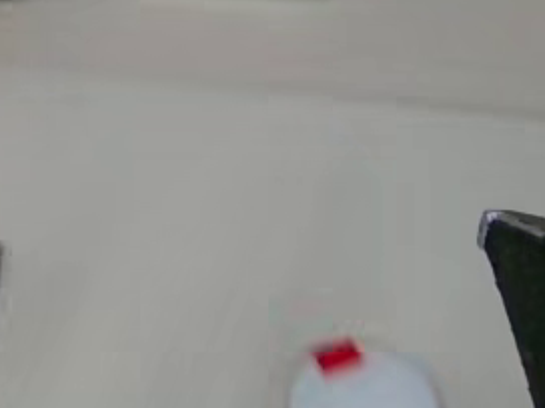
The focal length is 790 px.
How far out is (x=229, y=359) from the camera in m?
0.229

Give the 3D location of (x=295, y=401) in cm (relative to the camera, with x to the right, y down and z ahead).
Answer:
(0.5, 5.1, 20.9)

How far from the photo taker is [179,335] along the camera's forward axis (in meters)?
0.236

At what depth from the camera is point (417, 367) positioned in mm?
216

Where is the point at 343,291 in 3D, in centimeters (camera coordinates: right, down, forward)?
(2.1, 2.6, 24.8)

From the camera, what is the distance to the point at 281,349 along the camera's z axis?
231 mm

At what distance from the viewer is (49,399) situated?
0.219 metres

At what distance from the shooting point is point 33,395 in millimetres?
220

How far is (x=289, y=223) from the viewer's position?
0.894 ft

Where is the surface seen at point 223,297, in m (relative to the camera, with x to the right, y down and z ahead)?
(-0.016, 0.029, 0.247)

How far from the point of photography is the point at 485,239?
112 millimetres

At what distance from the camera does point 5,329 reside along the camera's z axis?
0.239 metres
